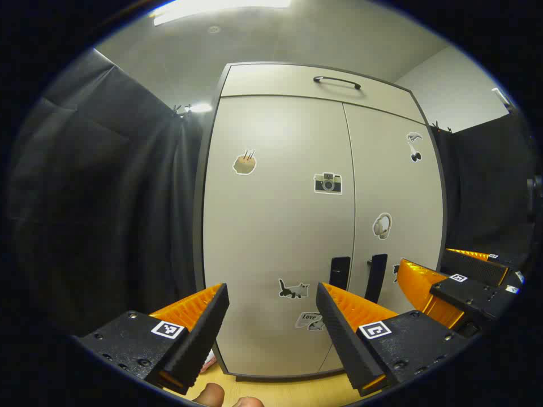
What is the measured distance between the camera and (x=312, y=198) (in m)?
0.272

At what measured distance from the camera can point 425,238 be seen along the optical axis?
0.875 feet

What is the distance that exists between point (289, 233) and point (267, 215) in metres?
0.046

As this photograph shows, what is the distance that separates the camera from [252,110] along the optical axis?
0.948 feet

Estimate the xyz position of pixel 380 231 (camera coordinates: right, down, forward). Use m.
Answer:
(0.189, 0.054, 0.268)

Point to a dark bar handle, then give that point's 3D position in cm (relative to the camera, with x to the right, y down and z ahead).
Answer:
[339,80], at (15.2, -31.8, 29.9)

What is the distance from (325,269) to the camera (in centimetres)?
26.2

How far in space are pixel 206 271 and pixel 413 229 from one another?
0.387m

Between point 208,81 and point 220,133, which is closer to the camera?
point 220,133

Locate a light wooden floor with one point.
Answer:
(285,390)

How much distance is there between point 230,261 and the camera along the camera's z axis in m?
0.263

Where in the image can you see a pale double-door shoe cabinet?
(279,237)

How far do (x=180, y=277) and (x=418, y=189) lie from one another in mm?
1080

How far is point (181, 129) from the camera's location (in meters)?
0.894

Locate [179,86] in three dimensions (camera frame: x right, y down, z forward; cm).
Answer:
(-96.1, -138.8, 132.9)

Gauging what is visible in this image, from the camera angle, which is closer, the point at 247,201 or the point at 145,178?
the point at 247,201

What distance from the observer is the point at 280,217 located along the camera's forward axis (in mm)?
269

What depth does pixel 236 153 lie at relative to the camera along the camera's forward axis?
279mm

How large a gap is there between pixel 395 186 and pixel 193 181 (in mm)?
867
